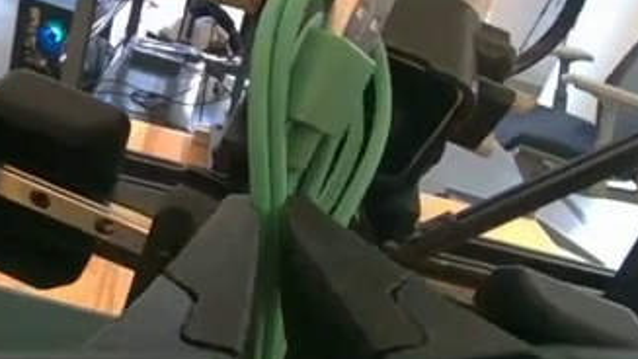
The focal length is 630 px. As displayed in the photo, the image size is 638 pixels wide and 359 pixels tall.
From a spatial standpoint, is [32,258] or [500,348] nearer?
[500,348]

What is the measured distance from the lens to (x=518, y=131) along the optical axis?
2.308 metres

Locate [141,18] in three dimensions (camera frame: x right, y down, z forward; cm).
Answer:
(-84.1, -76.2, 286.1)

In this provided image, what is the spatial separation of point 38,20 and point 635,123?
6.956 feet

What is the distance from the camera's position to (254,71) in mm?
106

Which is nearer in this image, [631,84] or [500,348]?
[500,348]

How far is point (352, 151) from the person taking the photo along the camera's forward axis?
0.124m

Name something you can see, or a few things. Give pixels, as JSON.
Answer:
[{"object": "bundled green cable", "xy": [322, 102]}]

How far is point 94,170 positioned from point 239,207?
0.084 meters

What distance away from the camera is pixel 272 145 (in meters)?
0.106

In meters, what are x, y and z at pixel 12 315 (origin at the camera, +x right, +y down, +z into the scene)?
(-0.159, 0.071, 0.313)

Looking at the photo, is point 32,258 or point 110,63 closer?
point 32,258

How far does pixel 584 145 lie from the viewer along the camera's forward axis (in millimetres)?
2355

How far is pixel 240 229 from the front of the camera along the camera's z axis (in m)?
0.091

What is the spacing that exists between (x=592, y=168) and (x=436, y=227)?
142 mm

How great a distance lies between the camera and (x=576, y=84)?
7.436 feet

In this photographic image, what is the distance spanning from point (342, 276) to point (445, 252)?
59.1 centimetres

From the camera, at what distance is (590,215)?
3005 mm
